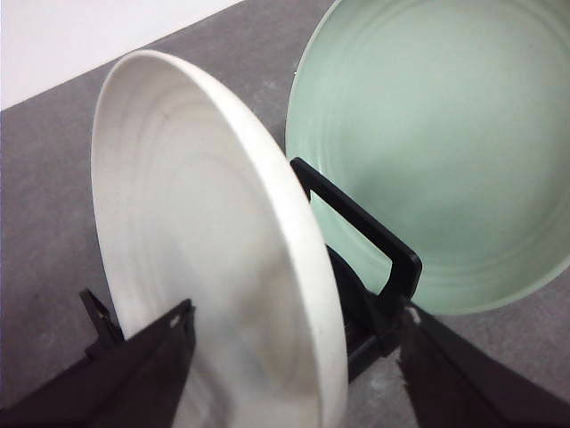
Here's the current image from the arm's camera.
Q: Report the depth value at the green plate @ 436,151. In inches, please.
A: 9.7
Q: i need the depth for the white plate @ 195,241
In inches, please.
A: 8.1
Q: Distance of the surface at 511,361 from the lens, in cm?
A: 24.9
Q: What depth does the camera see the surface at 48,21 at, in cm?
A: 46.0
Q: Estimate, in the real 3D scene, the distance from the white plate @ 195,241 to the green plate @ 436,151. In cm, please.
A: 15.2
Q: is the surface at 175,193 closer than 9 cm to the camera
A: No
